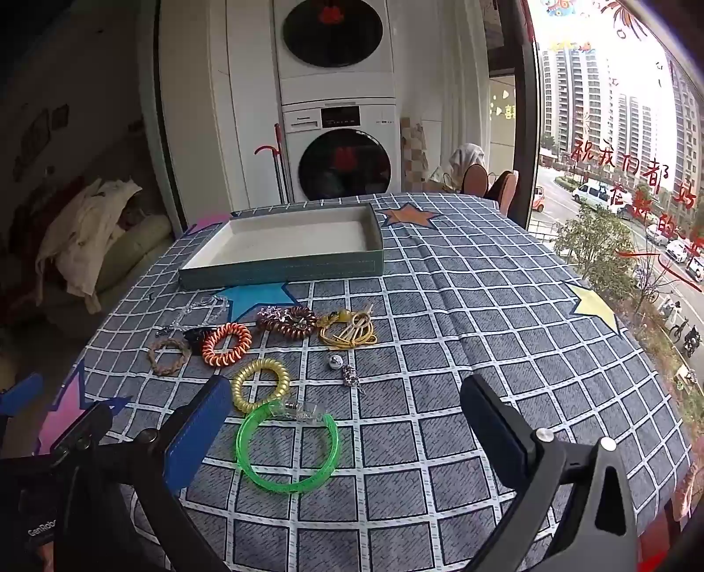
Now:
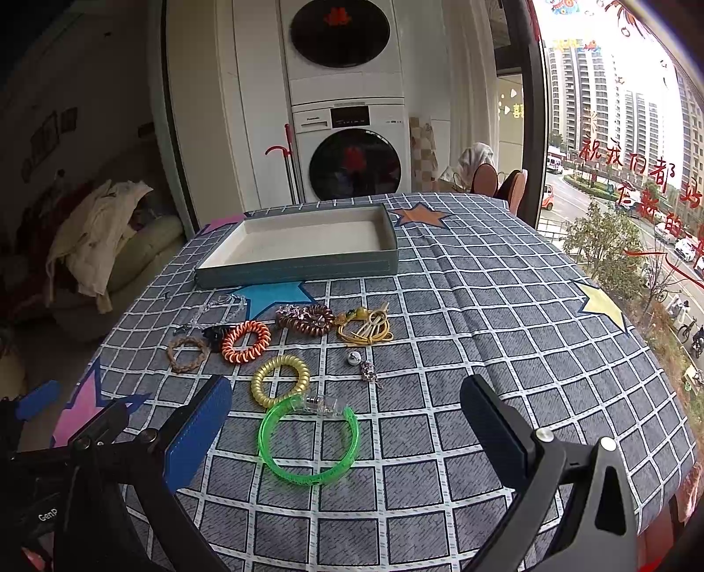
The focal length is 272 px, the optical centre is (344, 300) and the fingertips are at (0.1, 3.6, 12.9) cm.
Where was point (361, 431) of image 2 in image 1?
[342, 438]
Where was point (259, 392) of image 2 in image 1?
[238, 397]
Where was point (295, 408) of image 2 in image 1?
[274, 414]
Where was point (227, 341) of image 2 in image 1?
[207, 343]
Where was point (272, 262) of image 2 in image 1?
[256, 262]
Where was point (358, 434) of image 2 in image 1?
[338, 441]
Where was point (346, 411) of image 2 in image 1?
[326, 417]
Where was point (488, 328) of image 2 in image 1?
[476, 331]
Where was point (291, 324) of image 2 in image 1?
[272, 327]
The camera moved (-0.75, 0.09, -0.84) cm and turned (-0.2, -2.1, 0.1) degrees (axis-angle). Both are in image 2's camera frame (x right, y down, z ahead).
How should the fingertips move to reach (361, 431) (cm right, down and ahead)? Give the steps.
In image 1: (342, 438)
Lens distortion: small
Without the rotation = (342, 438) rotated by (0.2, 2.1, -0.1) degrees = (352, 437)
Shift in x = 352 - 361 = -9 px, too small to triangulate
Depth by eye ≈ 18.5 cm
Right of the camera ≈ 1.3 cm
Down from the camera ≈ 9.8 cm
Offset = (right, down, depth) - fingertips = (1.3, 9.8, 18.5) - (0.1, 3.6, 12.9) = (1.2, 6.2, 5.6) cm
Between the fingers? no
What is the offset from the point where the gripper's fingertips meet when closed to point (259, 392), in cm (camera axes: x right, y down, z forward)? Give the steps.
In image 1: (238, 397)
Lens distortion: too large to triangulate
Depth by eye ≈ 21.4 cm
Right of the camera ≈ -7.3 cm
Down from the camera ≈ 7.9 cm
Offset = (right, down, depth) - fingertips = (-7.3, 7.9, 21.4) - (0.1, 3.6, 12.9) = (-7.4, 4.3, 8.5) cm
Between the fingers? no
